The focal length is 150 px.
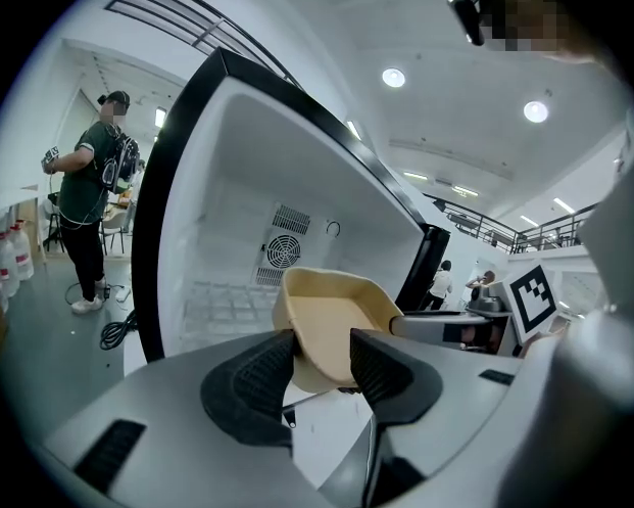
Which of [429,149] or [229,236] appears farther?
[429,149]

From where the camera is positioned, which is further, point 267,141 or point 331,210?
point 331,210

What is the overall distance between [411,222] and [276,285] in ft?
1.08

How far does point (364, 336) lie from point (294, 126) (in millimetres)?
166

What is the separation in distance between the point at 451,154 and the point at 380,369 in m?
6.09

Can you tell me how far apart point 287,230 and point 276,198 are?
0.250ft

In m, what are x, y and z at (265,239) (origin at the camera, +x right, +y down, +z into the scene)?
(-0.113, -0.032, 0.330)

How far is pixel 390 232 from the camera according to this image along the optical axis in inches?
13.15

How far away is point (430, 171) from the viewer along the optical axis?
4.14 meters

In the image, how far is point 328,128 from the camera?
0.11m

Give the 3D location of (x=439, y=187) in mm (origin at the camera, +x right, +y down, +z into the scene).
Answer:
(4309, -2364, 4294)

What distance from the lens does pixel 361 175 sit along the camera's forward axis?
150 millimetres

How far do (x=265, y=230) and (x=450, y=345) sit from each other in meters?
0.36

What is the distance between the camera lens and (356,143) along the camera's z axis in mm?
129

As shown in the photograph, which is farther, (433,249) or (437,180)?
(437,180)

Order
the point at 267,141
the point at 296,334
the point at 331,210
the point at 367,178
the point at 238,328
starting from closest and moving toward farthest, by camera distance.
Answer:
the point at 296,334 < the point at 267,141 < the point at 367,178 < the point at 238,328 < the point at 331,210

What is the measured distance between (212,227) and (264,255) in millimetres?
122

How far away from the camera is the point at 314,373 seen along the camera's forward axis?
9.9 cm

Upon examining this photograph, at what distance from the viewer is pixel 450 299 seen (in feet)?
9.45

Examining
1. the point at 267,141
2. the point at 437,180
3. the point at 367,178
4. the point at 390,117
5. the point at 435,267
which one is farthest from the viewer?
the point at 437,180

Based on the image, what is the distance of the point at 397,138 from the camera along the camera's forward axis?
155.93 inches

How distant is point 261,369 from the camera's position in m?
0.07

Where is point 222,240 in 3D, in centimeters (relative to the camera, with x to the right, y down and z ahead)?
(-19.0, -2.6, 28.1)
